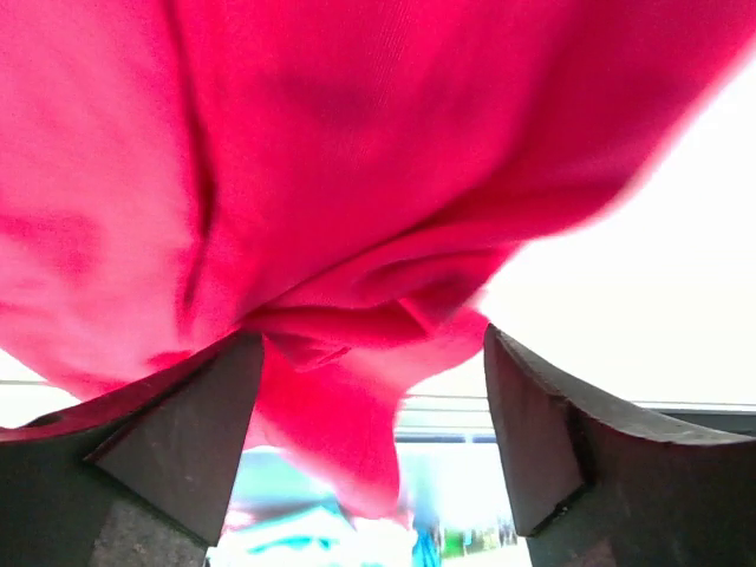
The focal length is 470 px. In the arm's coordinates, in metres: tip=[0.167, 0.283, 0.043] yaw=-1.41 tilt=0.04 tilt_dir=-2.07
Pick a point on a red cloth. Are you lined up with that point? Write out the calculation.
Red cloth: at (311, 174)
Going straight down, the gripper lands at: (370, 313)
Gap right in the image ~ -0.013 m
Gap up in the image ~ 0.054 m
Image right, in the arm's axes = (cos(yaw), sin(yaw)) = (cos(-1.41), sin(-1.41)) = (0.160, -0.987)
Image up, in the arm's axes = (-sin(yaw), cos(yaw)) = (0.987, 0.160)
Move = gap right * image right + gap up * image up = -0.013 * (0.160, -0.987) + 0.054 * (0.987, 0.160) = (0.051, 0.021) m
Goal = tip + move = (0.167, 0.283) + (0.051, 0.021) = (0.218, 0.304) m
Length of the move = sqrt(0.051**2 + 0.021**2) = 0.055 m
Lined up (within 0.02 m)? 0.055 >= 0.02, so no
